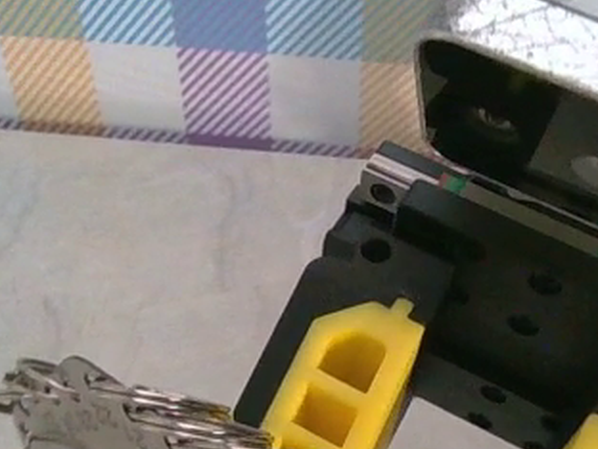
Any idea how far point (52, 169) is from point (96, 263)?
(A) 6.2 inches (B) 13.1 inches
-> (A)
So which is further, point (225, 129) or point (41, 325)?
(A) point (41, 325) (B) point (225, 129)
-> (B)
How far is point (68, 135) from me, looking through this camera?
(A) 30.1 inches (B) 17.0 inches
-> (A)
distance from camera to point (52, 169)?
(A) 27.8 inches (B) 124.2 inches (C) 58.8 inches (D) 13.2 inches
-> (A)
